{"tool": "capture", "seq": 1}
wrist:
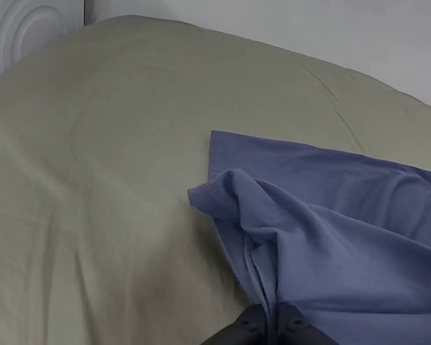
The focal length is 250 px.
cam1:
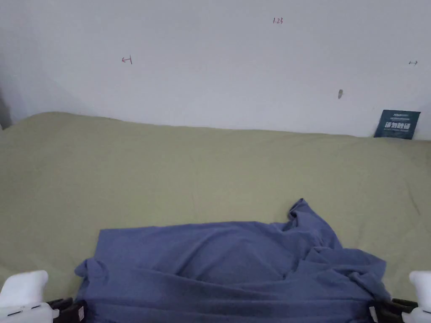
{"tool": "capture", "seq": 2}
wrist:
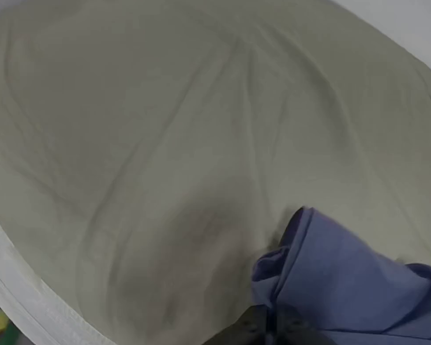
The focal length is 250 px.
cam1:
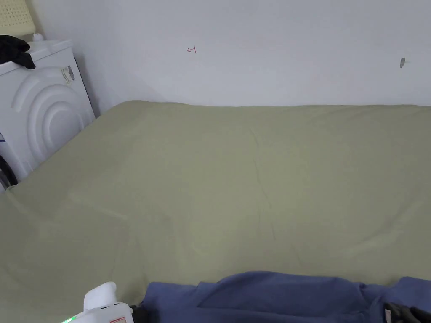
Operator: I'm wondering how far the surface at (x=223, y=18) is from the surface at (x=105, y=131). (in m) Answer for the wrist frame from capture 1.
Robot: 0.793 metres
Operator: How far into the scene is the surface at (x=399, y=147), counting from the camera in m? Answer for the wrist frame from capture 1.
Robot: 0.412 metres
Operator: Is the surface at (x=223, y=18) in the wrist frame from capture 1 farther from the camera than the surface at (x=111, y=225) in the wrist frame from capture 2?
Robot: Yep
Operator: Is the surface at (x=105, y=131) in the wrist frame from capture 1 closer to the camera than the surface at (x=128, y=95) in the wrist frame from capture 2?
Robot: Nope
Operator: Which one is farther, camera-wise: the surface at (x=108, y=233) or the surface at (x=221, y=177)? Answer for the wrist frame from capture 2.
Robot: The surface at (x=221, y=177)
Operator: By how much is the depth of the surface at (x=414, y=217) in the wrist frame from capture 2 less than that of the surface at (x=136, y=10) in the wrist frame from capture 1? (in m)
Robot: 0.740 metres
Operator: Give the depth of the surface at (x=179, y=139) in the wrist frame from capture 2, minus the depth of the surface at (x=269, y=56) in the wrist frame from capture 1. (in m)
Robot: -0.502 metres
